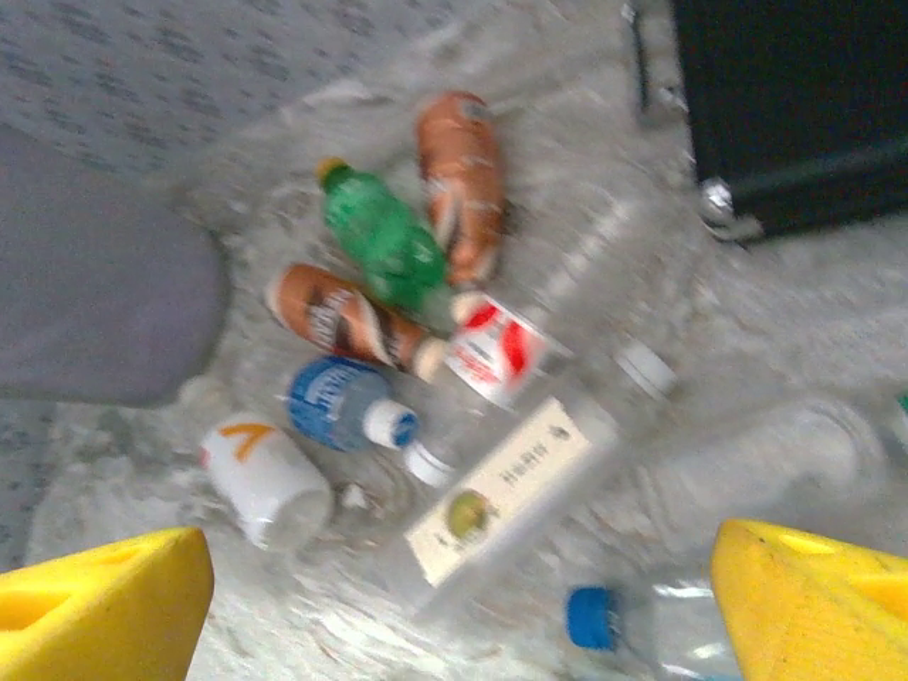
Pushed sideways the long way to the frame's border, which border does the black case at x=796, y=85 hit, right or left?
left
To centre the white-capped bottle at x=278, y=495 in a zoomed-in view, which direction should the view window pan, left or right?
left
